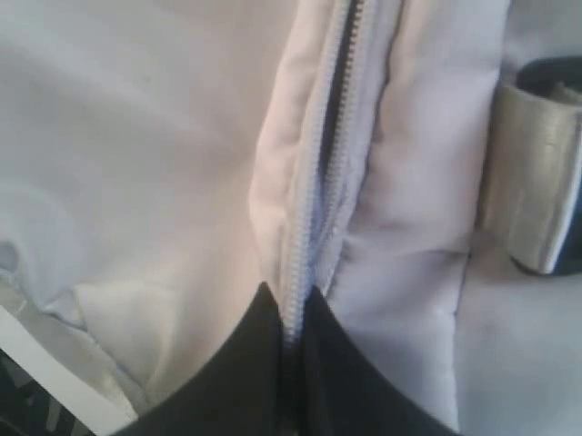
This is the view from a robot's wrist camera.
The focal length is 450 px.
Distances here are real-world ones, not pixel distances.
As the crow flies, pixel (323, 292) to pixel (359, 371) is 46mm.
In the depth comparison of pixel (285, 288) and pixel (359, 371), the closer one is pixel (359, 371).
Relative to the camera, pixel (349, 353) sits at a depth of 84mm.
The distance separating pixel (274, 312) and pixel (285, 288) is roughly 10mm.
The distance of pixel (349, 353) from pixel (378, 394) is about 13mm.
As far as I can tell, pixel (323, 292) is 123mm from the camera.
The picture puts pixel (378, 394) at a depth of 70mm.
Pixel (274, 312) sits 98mm from the camera.
